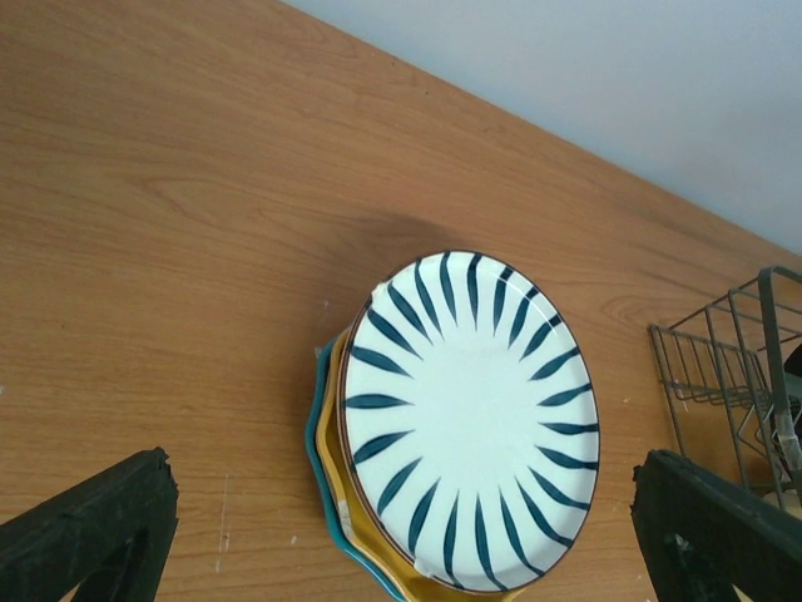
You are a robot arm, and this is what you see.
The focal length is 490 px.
### Is the yellow plate at pixel (360, 532) less than 14 inches from where the fingers end?
Yes.

### need to line the fingers up with the blue plate at pixel (332, 519), which way, left or right?
Left.

### Up or down, and how much, to bring the fingers in line with the blue plate at pixel (332, 519) in the wrist camera picture? No need to be exact. Spell it out.
Down by six inches.

### How far does the hand have to reach forward to get level with the striped plate at pixel (469, 423)? No need to be exact. Spell it out.
Seven inches.

### Along the approach vector, what's the offset from the TCP to the blue plate at pixel (332, 519)? No need to be exact. Spell it out.
Four inches.

### Does the striped plate at pixel (469, 423) lie on the left-hand or right-hand side of the gripper?
Right.

